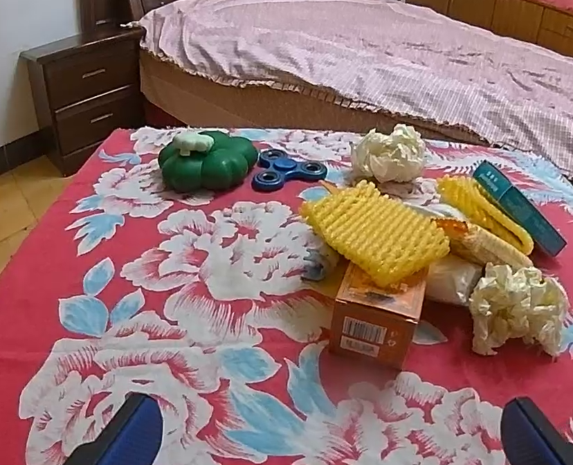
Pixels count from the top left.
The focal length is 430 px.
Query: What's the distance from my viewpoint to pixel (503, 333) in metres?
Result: 0.224 metres
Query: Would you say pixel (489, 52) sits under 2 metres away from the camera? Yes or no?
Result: Yes
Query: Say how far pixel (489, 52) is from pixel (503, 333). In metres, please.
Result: 1.603 metres
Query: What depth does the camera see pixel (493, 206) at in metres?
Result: 0.282 metres
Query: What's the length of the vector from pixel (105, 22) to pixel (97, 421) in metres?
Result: 1.947 metres
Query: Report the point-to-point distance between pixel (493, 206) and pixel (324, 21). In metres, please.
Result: 1.566 metres
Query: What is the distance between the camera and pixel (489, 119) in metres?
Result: 0.785 metres
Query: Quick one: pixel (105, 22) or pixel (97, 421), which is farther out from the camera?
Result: Pixel (105, 22)
